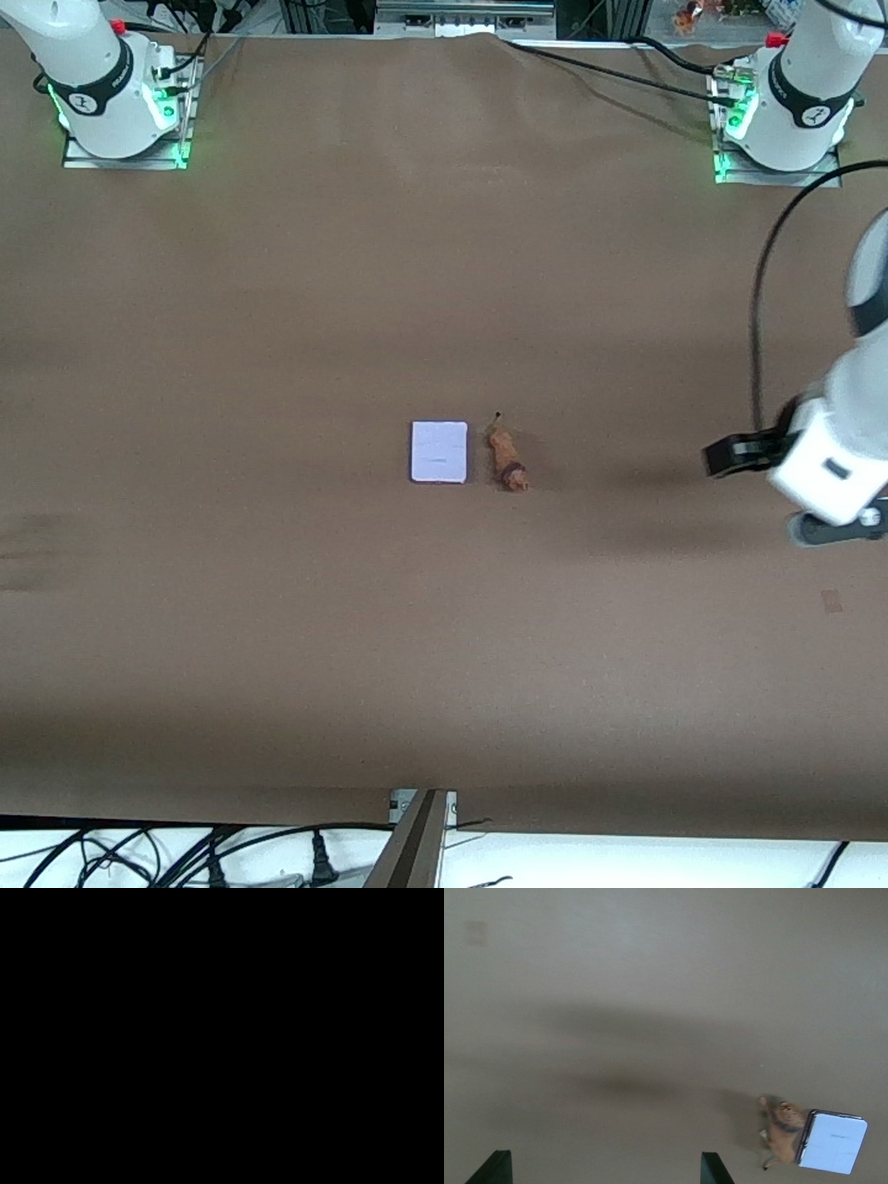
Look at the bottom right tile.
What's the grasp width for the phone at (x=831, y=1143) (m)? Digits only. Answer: 0.083
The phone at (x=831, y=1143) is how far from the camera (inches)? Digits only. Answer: 17.4
